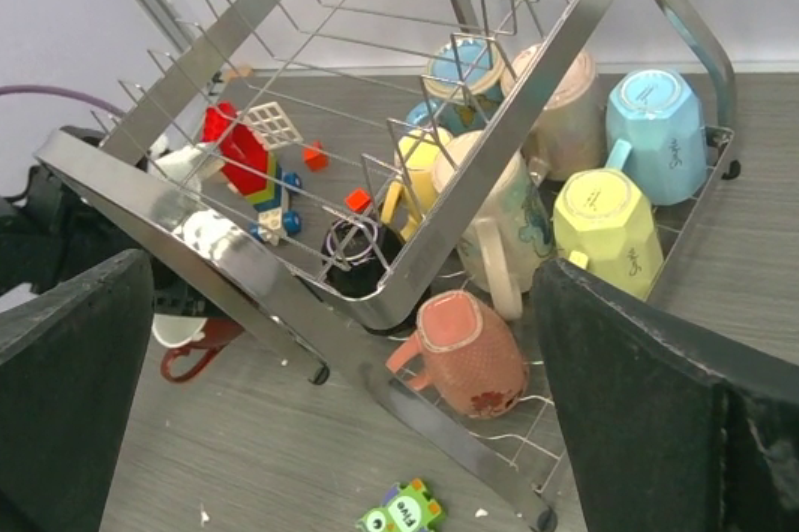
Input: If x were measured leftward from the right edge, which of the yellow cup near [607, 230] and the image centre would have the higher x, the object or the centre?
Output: the centre
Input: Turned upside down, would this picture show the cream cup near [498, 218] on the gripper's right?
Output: no
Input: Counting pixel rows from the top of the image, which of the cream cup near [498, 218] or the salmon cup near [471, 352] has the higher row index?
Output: the salmon cup
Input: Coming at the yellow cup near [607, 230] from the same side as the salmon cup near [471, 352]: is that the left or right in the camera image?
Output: left
